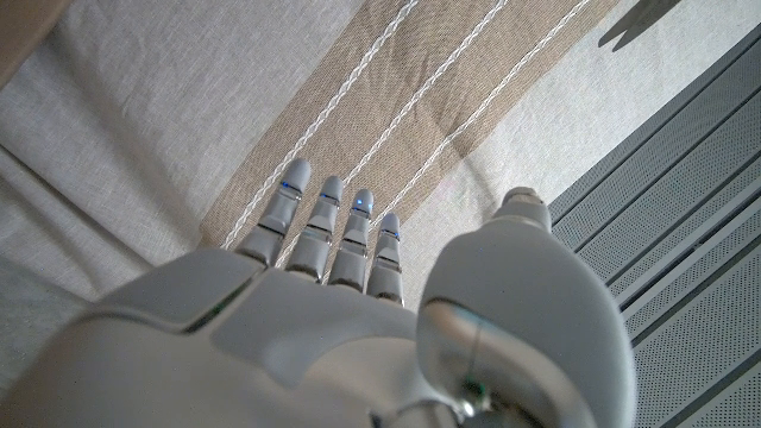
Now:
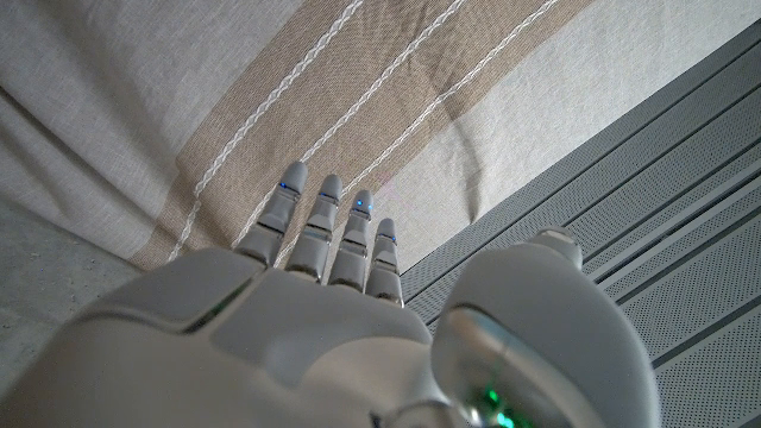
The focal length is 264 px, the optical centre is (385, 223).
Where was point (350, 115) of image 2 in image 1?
[362, 165]
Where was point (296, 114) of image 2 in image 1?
[311, 171]
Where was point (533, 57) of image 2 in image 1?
[535, 90]
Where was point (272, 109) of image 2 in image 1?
[289, 169]
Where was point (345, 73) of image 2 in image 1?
[355, 127]
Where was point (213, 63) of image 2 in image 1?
[233, 135]
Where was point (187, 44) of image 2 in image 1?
[209, 121]
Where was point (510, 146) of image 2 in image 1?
[522, 175]
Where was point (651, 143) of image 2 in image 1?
[663, 150]
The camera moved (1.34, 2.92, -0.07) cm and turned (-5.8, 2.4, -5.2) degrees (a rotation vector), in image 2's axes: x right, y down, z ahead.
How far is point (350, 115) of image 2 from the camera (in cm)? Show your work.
Same point in image 1: (362, 165)
Lens distortion: small, but non-square pixels can throw off triangulation
Depth: about 51.5 cm
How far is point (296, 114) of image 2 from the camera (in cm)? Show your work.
Same point in image 1: (311, 171)
Lens distortion: small, but non-square pixels can throw off triangulation
Depth: about 49.0 cm
